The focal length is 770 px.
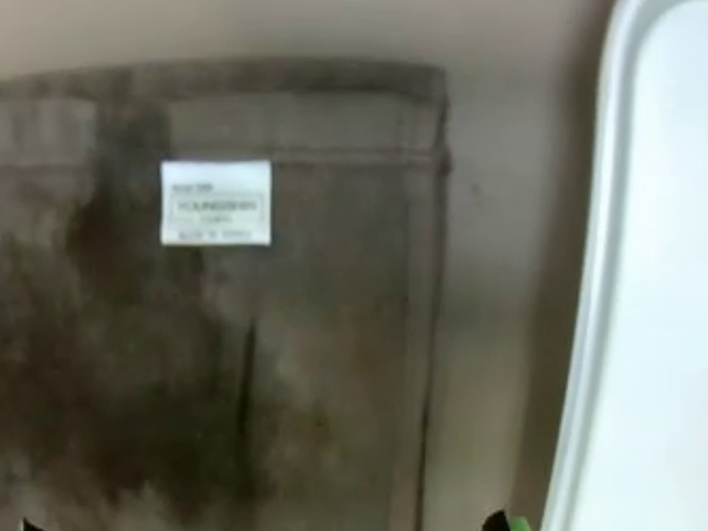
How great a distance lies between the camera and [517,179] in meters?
0.222

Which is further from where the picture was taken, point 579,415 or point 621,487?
point 621,487

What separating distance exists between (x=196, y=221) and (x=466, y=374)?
0.297 ft

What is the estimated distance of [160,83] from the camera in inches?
8.38

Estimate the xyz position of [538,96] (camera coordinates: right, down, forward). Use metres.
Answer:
(0.054, -0.049, 0.219)

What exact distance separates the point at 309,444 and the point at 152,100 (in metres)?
0.108

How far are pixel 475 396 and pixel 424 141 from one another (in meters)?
0.077

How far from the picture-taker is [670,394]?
0.745ft

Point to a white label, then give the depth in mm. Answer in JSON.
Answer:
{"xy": [213, 200], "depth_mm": 212}

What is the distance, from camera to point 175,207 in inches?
8.36

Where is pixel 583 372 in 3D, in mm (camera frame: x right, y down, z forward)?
(62, 28, 202)

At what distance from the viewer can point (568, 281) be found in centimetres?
22.6

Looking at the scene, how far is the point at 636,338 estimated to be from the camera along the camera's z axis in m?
0.225

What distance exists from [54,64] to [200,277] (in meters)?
0.081

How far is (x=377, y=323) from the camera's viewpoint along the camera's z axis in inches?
8.53

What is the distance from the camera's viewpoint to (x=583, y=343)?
0.201m
